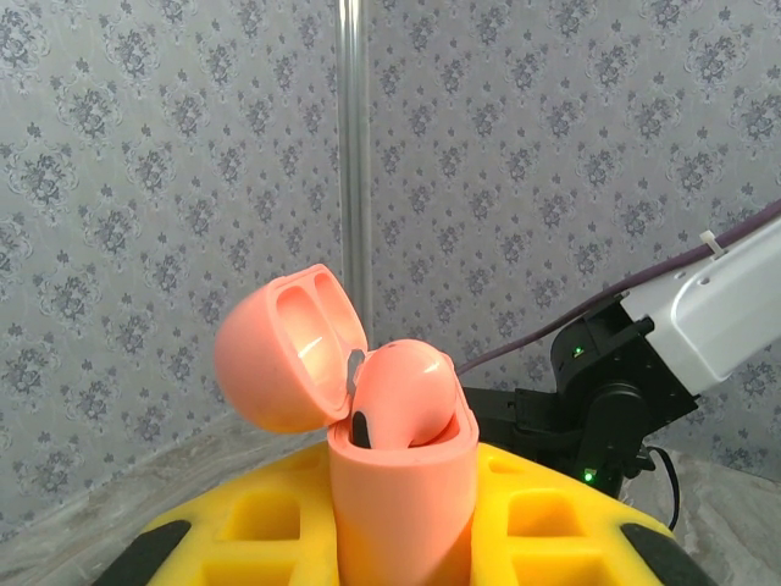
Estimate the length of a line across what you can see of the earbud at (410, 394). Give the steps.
Real size ≈ 1.5 cm
Opposite edges: (355, 394), (455, 394)
Size in pixels = 455 - 355 = 100 px
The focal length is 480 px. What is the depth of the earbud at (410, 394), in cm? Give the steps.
Distance = focal length · real size / size in pixels = 480 · 1.5 / 100 = 7.2 cm
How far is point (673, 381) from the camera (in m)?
0.27
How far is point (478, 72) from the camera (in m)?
0.72
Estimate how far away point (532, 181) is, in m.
0.72
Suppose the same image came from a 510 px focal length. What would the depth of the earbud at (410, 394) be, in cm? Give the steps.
Distance = focal length · real size / size in pixels = 510 · 1.5 / 100 = 7.7 cm
